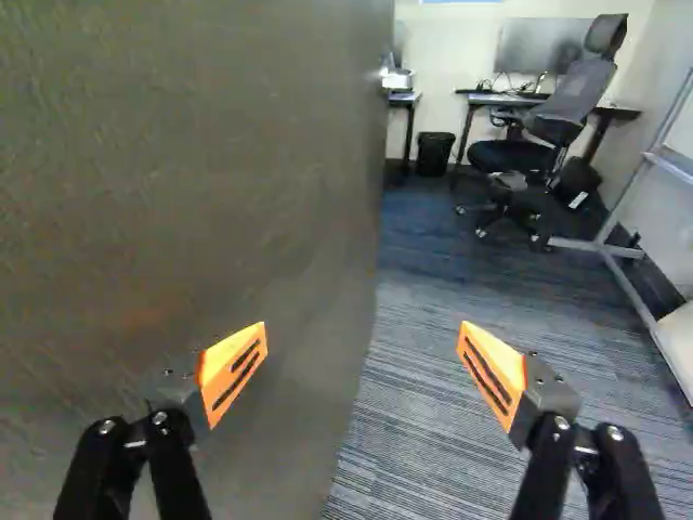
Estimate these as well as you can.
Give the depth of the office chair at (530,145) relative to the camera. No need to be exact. Roughly 1.7 m
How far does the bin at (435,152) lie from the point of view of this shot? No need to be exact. Roughly 2.6 m
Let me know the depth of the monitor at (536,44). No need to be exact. Roughly 2.0 m
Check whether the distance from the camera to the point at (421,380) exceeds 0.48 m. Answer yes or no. Yes
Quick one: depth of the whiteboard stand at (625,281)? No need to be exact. Roughly 1.3 m
